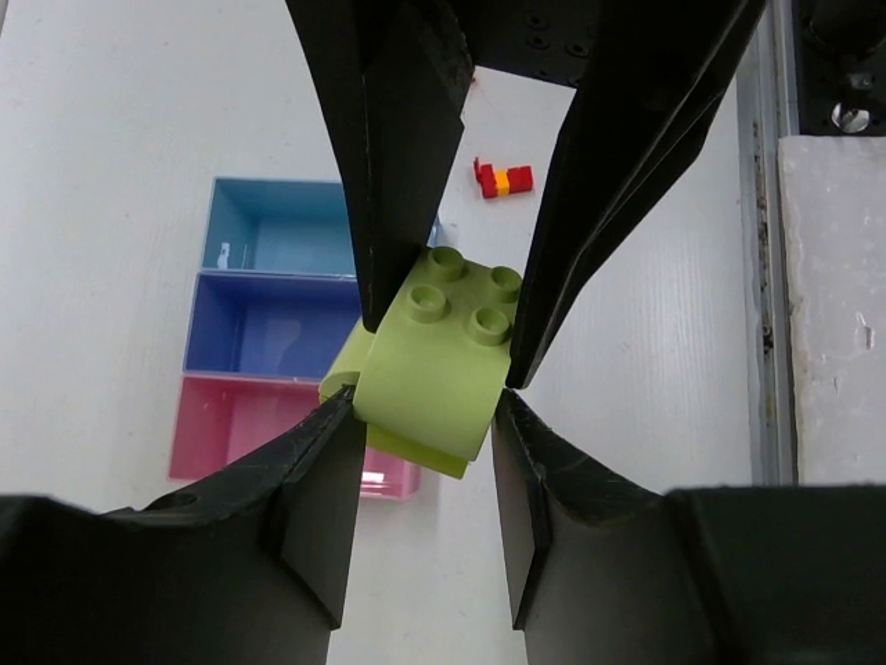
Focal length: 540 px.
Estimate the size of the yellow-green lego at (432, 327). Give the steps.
Actual span ≈ 5.5 cm
Edges: (387, 452), (460, 253)
Span in the image = √((460 − 387)² + (452 − 253)²) = 212 px
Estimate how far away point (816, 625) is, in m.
0.029
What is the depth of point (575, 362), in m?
0.433
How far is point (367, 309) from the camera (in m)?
0.139
